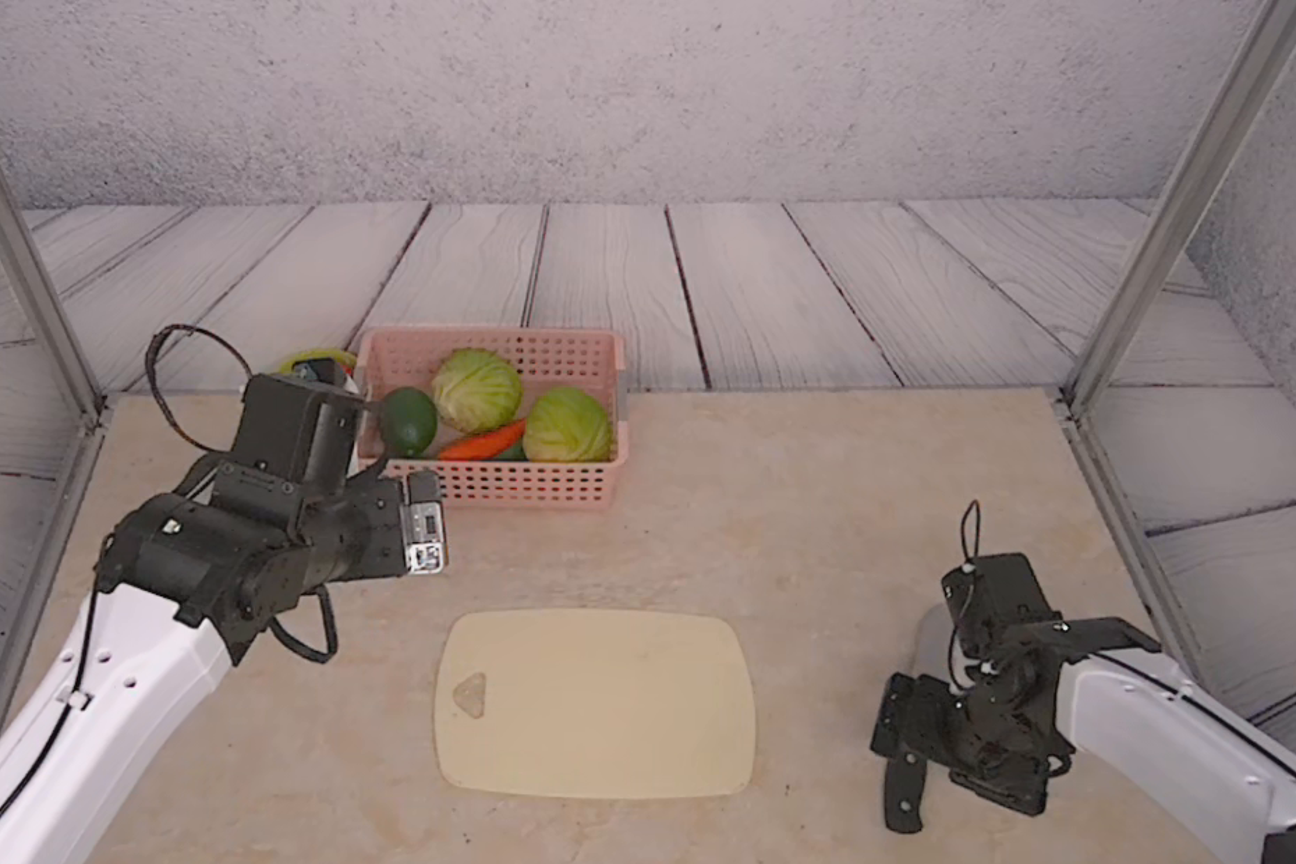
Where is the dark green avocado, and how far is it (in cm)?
(403, 417), 116.8 cm
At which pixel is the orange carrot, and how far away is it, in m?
(487, 443), 1.175 m
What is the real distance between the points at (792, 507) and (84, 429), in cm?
83.9
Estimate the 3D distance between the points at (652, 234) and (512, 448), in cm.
27.1
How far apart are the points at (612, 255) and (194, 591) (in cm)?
73.1
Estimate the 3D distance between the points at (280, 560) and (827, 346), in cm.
85.4
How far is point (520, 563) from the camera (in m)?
1.087
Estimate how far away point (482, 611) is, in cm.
105.7
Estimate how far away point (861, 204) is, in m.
1.078
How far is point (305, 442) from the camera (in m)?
0.569
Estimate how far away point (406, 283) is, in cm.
115.4
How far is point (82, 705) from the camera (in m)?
0.460
